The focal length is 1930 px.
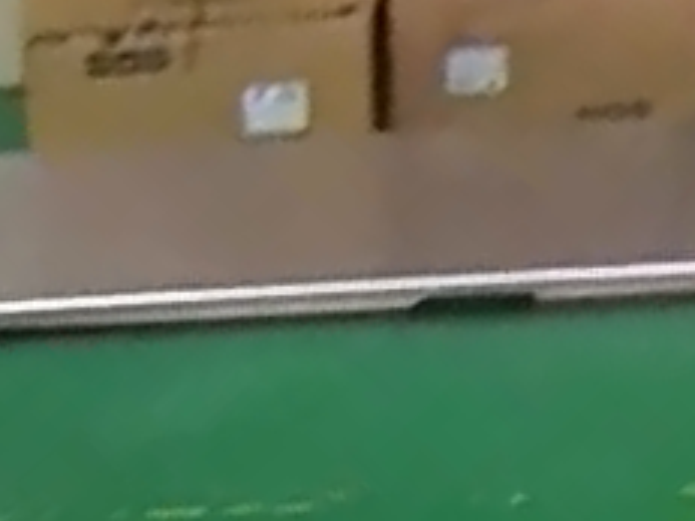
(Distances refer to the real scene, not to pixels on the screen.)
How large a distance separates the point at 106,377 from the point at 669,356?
0.323 metres

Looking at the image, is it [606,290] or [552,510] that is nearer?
[552,510]

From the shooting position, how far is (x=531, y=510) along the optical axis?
985 mm

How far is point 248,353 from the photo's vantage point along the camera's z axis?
114.9 centimetres

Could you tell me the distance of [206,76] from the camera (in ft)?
9.372

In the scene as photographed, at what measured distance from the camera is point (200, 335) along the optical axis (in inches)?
45.41

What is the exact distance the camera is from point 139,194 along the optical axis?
1461 mm

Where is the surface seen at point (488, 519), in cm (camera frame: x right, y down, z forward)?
(6.9, 12.8, 97.0)

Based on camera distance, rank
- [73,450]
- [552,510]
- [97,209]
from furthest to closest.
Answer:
[97,209] → [73,450] → [552,510]

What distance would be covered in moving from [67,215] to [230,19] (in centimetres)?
145.4

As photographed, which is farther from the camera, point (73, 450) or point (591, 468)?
point (73, 450)

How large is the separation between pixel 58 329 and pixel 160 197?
325 millimetres

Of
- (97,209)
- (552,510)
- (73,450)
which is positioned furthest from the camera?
(97,209)

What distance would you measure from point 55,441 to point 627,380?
329 mm

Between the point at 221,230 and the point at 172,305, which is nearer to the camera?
the point at 172,305

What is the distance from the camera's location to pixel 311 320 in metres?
1.155

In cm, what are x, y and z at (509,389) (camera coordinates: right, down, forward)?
(8.8, 7.2, 109.0)

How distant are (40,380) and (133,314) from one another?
0.227ft

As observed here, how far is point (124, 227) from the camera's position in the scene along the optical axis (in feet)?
4.820

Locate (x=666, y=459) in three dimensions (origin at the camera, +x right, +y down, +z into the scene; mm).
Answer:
(162, 102, 1026)

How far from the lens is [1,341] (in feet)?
3.781

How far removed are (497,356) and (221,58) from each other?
178.4cm

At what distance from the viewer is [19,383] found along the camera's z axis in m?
1.143
